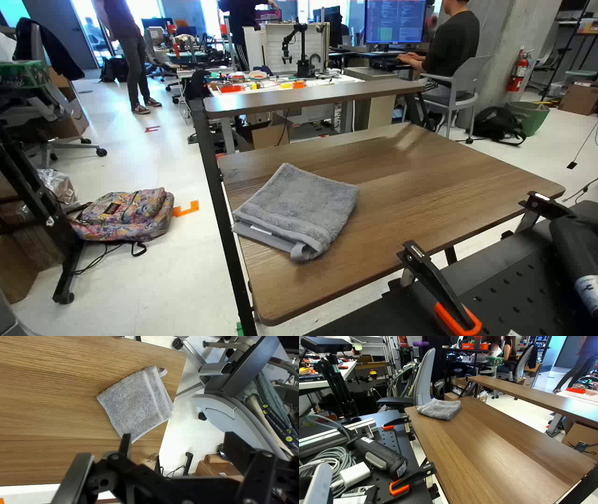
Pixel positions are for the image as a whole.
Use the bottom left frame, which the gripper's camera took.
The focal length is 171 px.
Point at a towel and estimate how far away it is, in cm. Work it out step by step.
Position in the image: (137, 402)
Edge pixels: (110, 421), (165, 388)
Size in the image = sqrt((165 - 110)^2 + (421 - 388)^2) = 64 px
Actual size: about 17.3 cm
Distance = focal length * actual size / size in the image = 171 * 17.3 / 64 = 46.2 cm
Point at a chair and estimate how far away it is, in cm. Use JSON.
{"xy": [221, 416], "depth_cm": 67.5}
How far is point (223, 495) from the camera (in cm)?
8.3
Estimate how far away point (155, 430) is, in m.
0.533
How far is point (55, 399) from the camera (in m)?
0.426
